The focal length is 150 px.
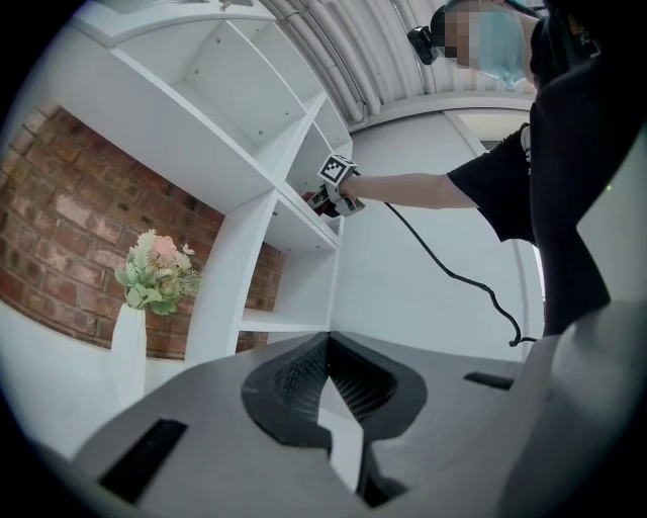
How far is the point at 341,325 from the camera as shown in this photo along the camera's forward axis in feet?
2.41

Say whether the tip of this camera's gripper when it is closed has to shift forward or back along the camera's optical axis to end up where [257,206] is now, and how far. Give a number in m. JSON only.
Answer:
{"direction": "forward", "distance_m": 0.178}

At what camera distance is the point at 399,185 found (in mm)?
307

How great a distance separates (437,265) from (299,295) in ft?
2.00

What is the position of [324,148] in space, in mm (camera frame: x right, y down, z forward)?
(-6, -401, 488)

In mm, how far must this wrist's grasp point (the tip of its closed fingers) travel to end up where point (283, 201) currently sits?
269

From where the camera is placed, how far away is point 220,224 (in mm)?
454

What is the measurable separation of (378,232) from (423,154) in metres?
0.71

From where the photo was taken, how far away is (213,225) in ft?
1.42

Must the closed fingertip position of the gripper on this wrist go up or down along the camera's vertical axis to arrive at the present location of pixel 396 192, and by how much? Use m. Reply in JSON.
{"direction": "up", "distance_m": 0.203}

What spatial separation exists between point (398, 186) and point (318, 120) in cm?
64.2

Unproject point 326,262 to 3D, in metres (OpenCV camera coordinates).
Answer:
(0.002, 0.015, 0.491)

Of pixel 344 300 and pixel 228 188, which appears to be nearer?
pixel 228 188

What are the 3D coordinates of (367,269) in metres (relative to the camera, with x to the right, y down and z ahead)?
(0.218, 0.060, 0.777)

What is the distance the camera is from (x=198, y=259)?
1.280ft

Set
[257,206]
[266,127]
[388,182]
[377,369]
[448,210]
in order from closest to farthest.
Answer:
[377,369] → [257,206] → [388,182] → [266,127] → [448,210]

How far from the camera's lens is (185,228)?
35.6 centimetres

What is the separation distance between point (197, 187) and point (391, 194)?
471mm

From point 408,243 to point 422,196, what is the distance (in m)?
0.47

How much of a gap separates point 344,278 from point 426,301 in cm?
42.0

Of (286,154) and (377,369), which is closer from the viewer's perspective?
(377,369)

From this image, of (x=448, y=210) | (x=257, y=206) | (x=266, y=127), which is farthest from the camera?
(x=448, y=210)

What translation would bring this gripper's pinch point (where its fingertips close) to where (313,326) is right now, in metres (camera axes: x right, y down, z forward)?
(-0.038, 0.125, 0.267)

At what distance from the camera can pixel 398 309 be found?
631mm

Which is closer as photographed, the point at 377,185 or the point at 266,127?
the point at 377,185

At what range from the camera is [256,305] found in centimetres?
56.6

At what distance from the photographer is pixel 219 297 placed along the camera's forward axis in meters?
0.24
